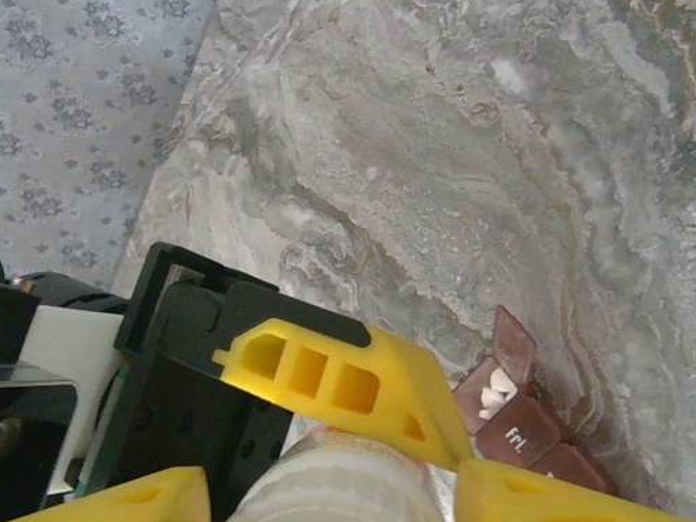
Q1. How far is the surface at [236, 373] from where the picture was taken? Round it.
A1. 0.13 m.

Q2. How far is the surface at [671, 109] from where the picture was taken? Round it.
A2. 0.27 m.

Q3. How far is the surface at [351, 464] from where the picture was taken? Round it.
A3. 0.09 m.

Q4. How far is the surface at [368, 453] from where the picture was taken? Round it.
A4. 0.10 m.

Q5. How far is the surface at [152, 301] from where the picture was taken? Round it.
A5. 0.15 m.

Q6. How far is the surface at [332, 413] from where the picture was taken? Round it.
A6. 0.12 m.

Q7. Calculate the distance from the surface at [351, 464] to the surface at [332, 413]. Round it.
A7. 0.03 m.

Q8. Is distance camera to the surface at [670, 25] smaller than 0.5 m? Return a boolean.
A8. True

